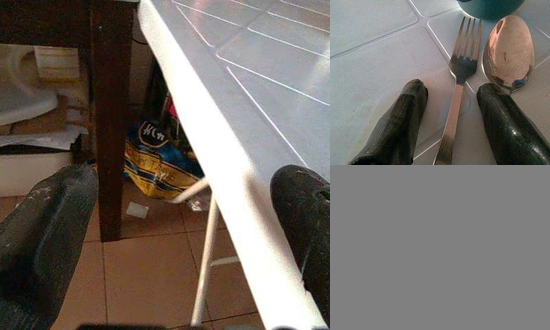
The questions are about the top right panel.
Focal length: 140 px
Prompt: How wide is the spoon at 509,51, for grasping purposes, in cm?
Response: 4.0

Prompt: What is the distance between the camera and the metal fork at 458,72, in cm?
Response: 11.0

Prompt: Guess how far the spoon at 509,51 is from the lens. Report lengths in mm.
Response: 109

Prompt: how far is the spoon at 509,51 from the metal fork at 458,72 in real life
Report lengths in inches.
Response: 1.7

